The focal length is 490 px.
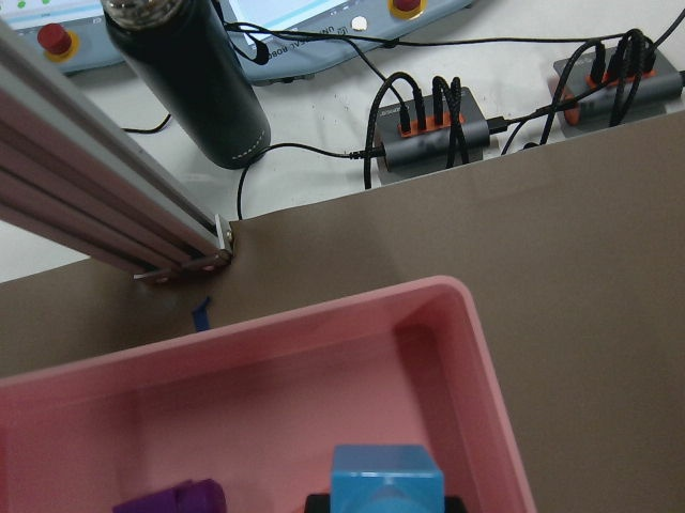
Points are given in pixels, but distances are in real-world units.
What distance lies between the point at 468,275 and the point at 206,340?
0.599ft

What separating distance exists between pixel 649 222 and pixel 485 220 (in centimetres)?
10.9

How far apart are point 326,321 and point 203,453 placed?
0.14m

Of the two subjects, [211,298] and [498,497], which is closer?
[498,497]

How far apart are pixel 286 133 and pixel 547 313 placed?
0.997ft

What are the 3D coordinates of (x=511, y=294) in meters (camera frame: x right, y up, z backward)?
(0.112, -0.027, -0.332)

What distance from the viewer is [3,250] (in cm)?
49.7

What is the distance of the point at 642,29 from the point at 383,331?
1.359ft

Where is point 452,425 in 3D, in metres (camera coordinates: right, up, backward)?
(0.069, -0.109, -0.314)

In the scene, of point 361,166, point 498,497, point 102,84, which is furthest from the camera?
point 102,84

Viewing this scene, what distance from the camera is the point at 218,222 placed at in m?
0.34

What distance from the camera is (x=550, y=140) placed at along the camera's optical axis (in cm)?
46.6

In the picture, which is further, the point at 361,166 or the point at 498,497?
the point at 361,166

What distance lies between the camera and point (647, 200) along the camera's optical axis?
0.34 meters

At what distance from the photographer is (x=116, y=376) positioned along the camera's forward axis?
0.924 ft

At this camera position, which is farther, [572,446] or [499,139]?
[499,139]

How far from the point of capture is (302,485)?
31.3 centimetres

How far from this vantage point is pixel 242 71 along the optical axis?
40.9 cm

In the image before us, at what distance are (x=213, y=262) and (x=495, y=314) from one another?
19.4cm

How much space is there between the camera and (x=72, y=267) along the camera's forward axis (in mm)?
366

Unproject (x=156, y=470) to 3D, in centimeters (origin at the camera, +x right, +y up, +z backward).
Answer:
(-12.3, -14.2, -32.5)

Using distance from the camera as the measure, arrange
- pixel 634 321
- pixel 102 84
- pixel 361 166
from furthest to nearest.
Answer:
pixel 102 84, pixel 361 166, pixel 634 321

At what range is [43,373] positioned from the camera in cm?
24.5
